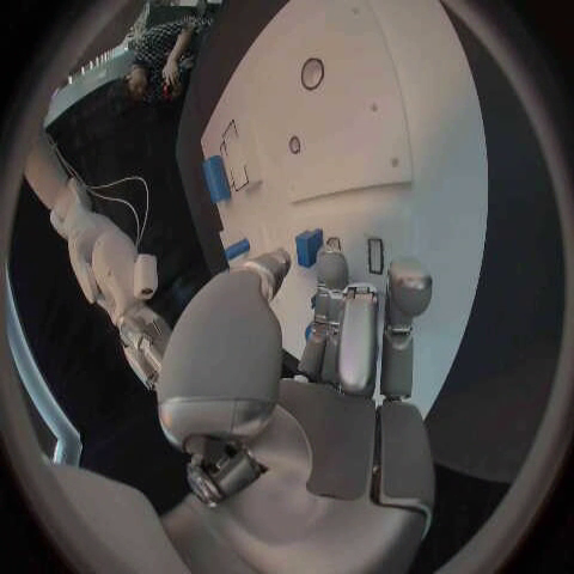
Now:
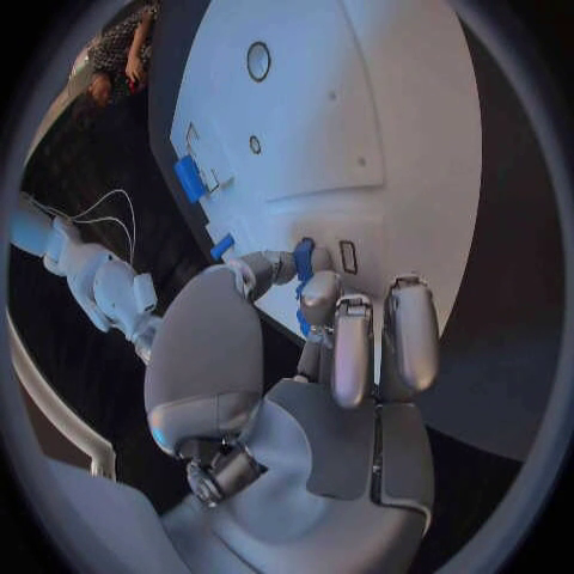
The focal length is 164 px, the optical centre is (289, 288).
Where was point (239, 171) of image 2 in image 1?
[270, 173]
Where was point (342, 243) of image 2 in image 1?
[371, 240]
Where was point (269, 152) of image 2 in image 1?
[308, 152]
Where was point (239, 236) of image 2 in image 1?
[255, 239]
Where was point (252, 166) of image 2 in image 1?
[286, 167]
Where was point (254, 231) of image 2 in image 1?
[273, 236]
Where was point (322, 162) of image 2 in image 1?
[358, 161]
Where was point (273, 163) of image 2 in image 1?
[309, 162]
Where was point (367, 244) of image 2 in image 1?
[394, 242]
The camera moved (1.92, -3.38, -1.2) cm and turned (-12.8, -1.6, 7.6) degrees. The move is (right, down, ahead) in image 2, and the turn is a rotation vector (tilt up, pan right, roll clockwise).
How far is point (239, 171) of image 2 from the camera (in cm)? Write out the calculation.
Match in image 1: (270, 173)
Lens distortion: too large to triangulate
Depth ≈ 14.1 cm
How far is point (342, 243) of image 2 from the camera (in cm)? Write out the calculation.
Match in image 1: (371, 240)
Lens distortion: too large to triangulate
Depth ≈ 11.4 cm
